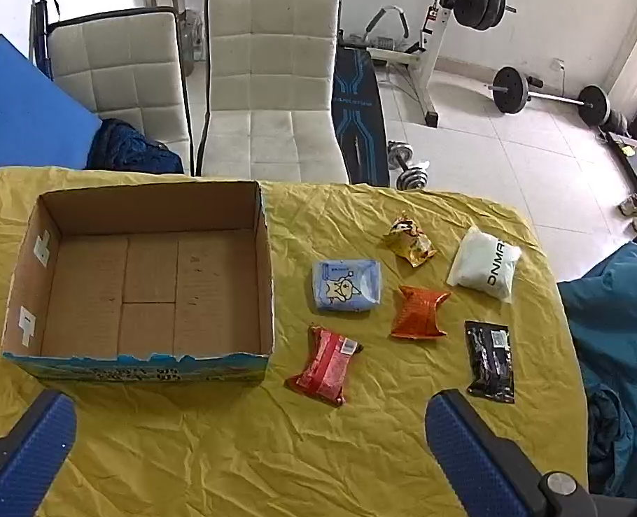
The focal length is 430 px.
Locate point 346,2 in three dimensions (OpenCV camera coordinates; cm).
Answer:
(19.8, -134.7, 198.7)

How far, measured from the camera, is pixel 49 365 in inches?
16.87

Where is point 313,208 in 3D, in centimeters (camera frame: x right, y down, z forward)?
(-0.7, -8.0, 69.4)

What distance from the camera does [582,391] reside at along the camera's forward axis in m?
0.598

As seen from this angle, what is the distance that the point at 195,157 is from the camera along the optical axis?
1168mm

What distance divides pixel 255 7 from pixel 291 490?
1.151 metres

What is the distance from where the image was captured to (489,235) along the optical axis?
678 mm

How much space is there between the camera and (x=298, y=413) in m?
0.527

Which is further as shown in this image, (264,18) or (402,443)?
(264,18)

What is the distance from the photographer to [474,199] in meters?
0.793

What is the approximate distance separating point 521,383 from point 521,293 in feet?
0.517

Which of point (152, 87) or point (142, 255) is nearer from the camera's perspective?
point (142, 255)

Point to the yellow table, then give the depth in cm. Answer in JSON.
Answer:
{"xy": [246, 492], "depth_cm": 46.5}

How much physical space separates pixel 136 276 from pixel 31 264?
0.517 feet

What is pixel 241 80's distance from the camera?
1213 mm

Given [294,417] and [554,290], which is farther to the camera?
[554,290]

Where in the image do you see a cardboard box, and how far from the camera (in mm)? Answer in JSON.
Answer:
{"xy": [148, 282], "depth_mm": 586}

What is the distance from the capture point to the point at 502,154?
205.4 centimetres

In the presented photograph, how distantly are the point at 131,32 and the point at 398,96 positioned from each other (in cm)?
158.7
